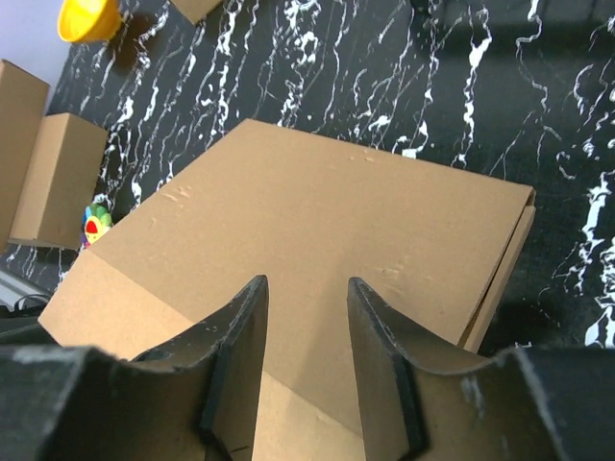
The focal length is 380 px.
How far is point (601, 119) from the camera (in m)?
0.276
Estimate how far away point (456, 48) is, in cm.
34.1
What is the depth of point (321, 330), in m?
0.203
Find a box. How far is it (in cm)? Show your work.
Position in the image: (69, 148)
Opposite edges: (43, 246), (77, 117)
Span in pixels = √((77 - 43)² + (246 - 117)²) = 133 px
Real span ≈ 18.6 cm
Distance = focal length · real span / span in pixels = 380 · 18.6 / 133 = 53.1 cm
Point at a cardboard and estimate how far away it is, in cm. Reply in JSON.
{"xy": [22, 90], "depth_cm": 52.5}
